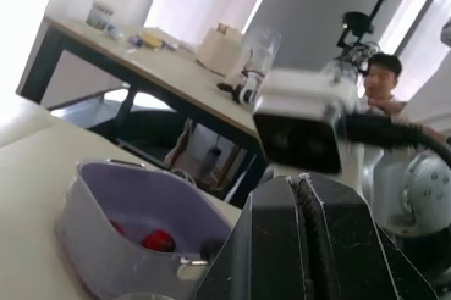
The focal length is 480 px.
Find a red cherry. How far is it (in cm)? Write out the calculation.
Location: (159, 240)
Edges: (144, 238), (174, 243)
Span in pixels = sqrt((174 - 144)^2 + (243 - 238)^2) = 30 px
Physical span ≈ 3.1 cm
Depth = focal length * physical span / span in pixels = 480 * 3.1 / 30 = 49.6 cm
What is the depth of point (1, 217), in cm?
43.3
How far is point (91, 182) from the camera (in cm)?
46.5
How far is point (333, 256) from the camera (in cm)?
6.6
